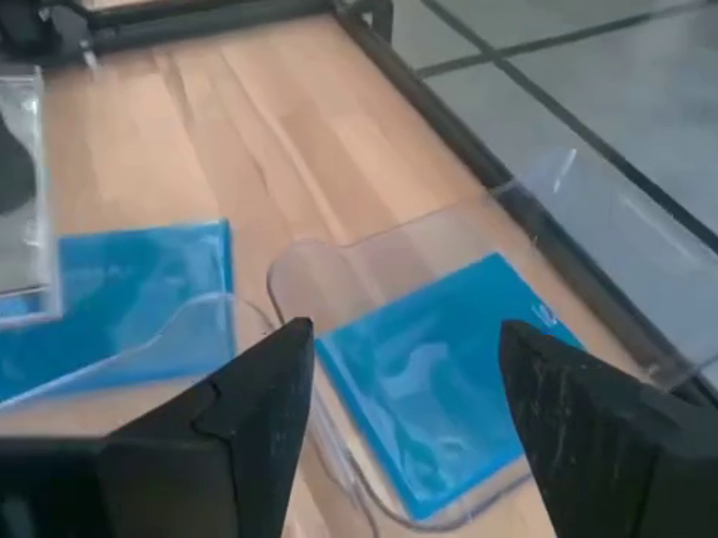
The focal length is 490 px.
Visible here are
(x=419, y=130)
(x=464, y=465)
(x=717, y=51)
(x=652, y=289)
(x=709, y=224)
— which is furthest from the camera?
(x=717, y=51)

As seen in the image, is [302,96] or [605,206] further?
[302,96]

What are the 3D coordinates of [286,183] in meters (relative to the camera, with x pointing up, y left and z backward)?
(0.082, 0.069, -0.464)

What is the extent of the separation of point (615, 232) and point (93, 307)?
43.1cm

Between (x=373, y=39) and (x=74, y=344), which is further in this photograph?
(x=373, y=39)

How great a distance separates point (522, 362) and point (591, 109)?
224.0 cm

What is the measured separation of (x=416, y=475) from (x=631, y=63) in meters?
2.543

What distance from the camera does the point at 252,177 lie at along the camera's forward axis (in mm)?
466

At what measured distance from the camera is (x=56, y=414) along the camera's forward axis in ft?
1.048

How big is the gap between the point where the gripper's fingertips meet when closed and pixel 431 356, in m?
0.251

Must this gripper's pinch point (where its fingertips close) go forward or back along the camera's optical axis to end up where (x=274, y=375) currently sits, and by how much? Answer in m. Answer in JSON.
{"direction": "back", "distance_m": 0.031}

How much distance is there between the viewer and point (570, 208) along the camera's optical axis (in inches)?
16.94

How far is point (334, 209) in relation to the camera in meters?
0.445

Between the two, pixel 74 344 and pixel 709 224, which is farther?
pixel 709 224

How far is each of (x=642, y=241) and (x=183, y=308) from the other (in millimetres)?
386

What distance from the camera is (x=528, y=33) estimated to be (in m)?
2.358

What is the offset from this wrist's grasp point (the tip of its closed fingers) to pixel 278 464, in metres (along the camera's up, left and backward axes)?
(-0.013, 0.024, 0.030)

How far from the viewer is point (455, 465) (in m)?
0.308

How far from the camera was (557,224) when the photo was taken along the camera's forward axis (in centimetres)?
42.7

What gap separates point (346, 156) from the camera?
1.614 ft

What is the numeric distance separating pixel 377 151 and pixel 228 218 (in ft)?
0.554

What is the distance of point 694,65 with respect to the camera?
2.249m

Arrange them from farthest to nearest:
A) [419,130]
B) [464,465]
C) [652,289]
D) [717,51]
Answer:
1. [717,51]
2. [419,130]
3. [652,289]
4. [464,465]

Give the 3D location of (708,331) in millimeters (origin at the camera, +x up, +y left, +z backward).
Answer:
(-47, -267, -368)

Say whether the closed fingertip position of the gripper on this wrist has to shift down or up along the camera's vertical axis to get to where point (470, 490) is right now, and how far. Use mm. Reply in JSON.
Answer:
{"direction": "down", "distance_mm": 120}

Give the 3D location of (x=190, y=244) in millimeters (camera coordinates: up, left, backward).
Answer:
(21, 140, -407)

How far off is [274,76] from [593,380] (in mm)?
568
